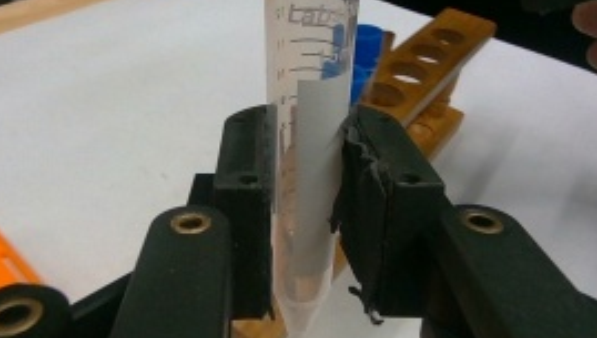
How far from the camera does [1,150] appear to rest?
29.5 cm

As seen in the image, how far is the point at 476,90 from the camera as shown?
16.73 inches

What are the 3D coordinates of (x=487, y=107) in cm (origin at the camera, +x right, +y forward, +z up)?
(15.4, 40.5, 5.1)

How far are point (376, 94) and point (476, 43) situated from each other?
0.09 metres

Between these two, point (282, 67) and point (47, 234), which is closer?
point (282, 67)

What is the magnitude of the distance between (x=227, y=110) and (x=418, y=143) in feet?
0.46

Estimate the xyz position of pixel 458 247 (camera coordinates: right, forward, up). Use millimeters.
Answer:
(22, 68, -11)

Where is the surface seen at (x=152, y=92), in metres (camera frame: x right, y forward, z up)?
(-0.114, 0.363, 0.059)

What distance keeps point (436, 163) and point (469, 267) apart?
0.29 metres

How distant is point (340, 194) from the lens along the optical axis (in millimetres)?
97

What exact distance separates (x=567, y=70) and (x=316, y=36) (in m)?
0.48

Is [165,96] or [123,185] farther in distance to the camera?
[165,96]

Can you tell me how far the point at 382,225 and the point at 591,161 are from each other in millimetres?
352

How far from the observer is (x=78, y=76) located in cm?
36.6

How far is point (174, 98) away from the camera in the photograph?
36.0cm

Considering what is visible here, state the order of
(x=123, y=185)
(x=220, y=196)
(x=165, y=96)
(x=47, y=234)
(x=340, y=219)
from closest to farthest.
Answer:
(x=220, y=196)
(x=340, y=219)
(x=47, y=234)
(x=123, y=185)
(x=165, y=96)

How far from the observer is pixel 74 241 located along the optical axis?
0.829 feet

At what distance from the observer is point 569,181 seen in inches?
13.61

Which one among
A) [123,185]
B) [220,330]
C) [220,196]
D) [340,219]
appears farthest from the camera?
[123,185]

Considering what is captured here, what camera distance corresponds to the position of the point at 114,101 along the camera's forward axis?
0.35 metres

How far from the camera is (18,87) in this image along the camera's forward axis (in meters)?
0.35

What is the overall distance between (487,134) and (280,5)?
0.34 metres

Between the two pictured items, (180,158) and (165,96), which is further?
(165,96)
